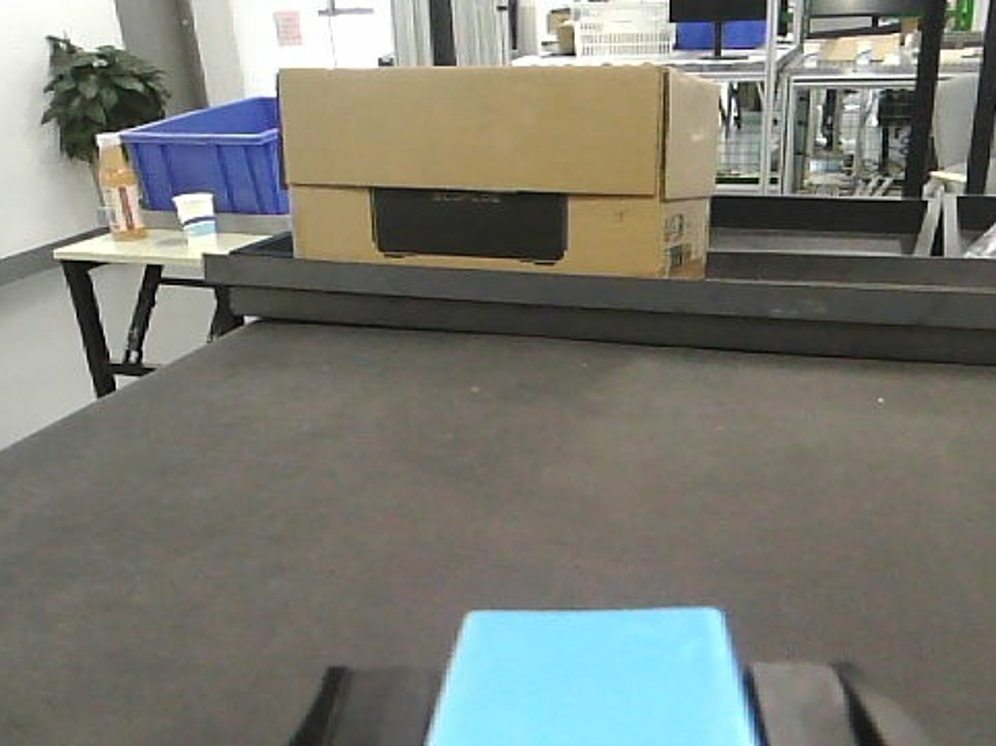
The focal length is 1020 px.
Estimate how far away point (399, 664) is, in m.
0.619
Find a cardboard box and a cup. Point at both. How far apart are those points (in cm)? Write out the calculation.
Cardboard box: pixel (548, 166), depth ≈ 110.1 cm
Cup: pixel (195, 207), depth ≈ 179.9 cm
Offset in the image plane ≈ 64.9 cm
Depth offset = 179.9 − 110.1 = 69.8 cm
Total distance = √(offset in the image plane² + depth offset²) = √(64.9² + 69.8²) = 95.3 cm
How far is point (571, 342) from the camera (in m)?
1.147
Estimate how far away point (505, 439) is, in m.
0.917
